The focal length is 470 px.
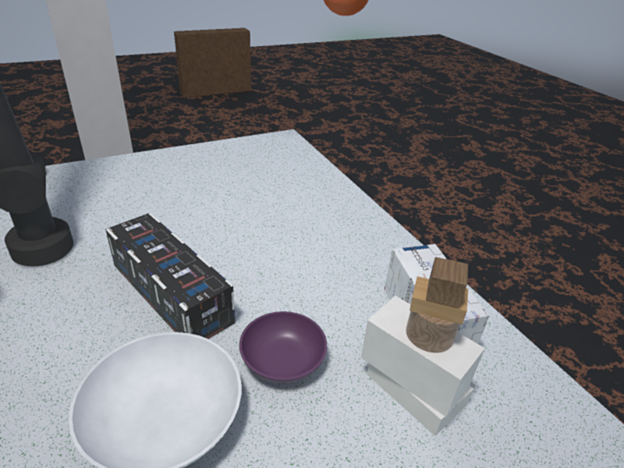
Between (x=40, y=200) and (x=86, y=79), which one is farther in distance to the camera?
(x=86, y=79)

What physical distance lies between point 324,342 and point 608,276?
2.06m

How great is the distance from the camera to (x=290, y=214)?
2.634ft

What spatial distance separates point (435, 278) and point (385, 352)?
0.12m

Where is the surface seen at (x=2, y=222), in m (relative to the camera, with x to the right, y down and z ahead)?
(-0.488, -0.018, 0.735)

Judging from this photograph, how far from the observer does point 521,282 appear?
6.674 feet

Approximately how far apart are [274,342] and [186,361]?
107mm

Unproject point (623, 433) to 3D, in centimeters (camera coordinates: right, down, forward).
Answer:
(33.2, 21.2, 49.6)

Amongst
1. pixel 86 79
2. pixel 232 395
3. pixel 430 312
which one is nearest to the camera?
pixel 430 312

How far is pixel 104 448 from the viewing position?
43.5 cm

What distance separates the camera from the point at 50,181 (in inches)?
33.25

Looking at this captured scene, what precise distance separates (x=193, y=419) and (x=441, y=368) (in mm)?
254

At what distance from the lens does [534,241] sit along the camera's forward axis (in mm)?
2298

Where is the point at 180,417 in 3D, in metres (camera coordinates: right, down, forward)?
(-0.135, 0.188, 0.477)

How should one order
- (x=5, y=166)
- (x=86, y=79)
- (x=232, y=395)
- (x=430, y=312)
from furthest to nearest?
1. (x=86, y=79)
2. (x=5, y=166)
3. (x=232, y=395)
4. (x=430, y=312)

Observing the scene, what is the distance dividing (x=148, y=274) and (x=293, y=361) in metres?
0.20

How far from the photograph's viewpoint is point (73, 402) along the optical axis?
1.451ft

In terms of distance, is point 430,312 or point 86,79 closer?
point 430,312

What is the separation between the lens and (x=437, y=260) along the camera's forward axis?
1.413ft

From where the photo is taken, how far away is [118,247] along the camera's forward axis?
613 millimetres

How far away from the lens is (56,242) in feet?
2.14

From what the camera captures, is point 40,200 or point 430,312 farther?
point 40,200

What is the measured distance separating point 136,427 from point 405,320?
0.29 m
